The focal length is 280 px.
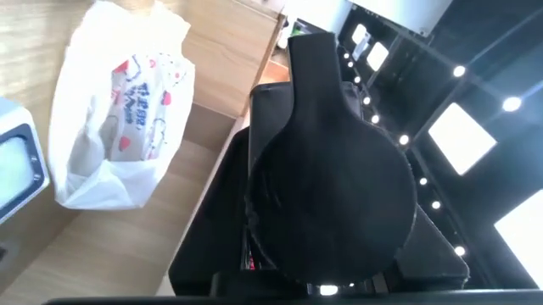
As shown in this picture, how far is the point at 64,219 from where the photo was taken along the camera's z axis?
0.56 metres

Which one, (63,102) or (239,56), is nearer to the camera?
(63,102)

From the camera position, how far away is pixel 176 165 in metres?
0.85

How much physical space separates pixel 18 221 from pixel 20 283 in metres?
0.13

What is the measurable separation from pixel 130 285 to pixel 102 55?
425 millimetres

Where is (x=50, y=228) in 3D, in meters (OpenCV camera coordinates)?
(-0.412, 0.145, 0.518)

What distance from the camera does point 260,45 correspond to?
0.80 m

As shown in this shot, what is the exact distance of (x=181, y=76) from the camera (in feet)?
1.69

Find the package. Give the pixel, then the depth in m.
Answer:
[134,114], 0.578 m

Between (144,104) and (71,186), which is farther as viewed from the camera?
(144,104)

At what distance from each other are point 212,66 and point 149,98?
31.5 cm

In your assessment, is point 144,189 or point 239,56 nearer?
point 144,189

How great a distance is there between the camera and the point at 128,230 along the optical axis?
0.62m

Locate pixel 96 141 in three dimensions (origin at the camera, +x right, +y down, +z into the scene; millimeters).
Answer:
(-322, -19, 513)

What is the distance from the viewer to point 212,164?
0.91 metres

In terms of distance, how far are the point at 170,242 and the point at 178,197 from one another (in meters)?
0.14

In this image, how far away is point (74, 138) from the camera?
0.46m

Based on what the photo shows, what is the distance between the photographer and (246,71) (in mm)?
839
